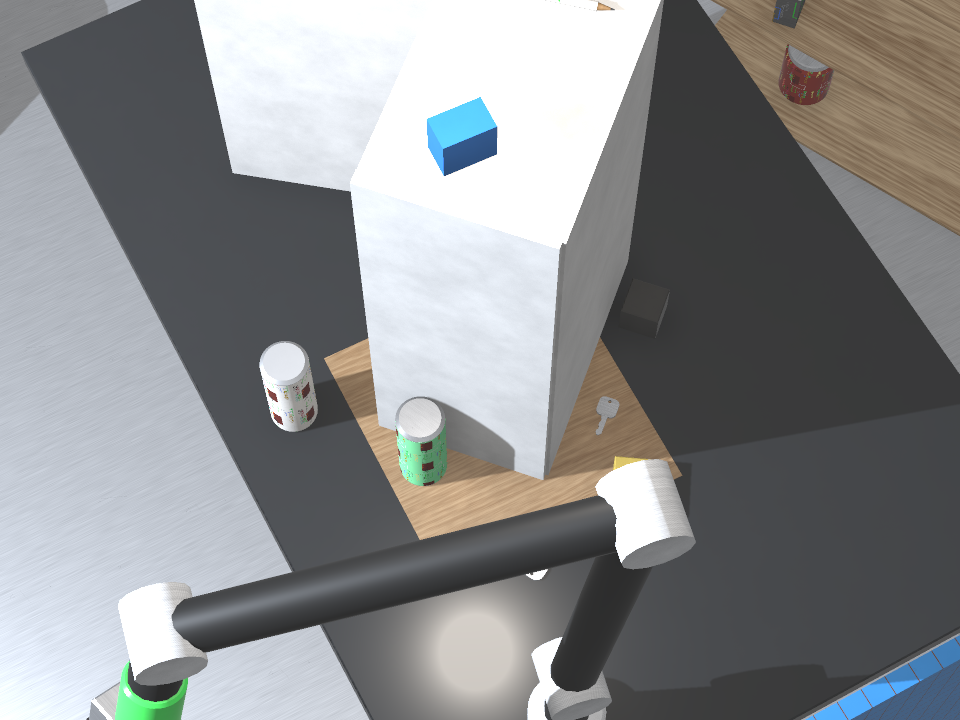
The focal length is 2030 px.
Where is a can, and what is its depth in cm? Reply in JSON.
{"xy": [421, 440], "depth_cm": 213.1}
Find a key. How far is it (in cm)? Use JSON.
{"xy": [606, 411], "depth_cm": 228.5}
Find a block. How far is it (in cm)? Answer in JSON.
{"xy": [462, 136], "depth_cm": 175.4}
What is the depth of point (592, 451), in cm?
226.8
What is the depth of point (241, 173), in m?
2.414
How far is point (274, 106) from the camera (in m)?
2.261
